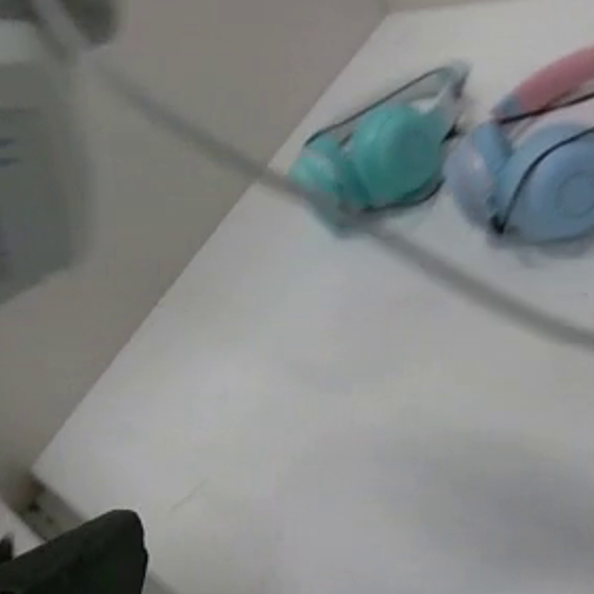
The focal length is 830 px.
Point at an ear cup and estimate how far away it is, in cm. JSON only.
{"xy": [557, 190], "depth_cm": 58.5}
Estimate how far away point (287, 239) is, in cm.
85.4
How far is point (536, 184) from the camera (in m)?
0.587
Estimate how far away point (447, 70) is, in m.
0.804
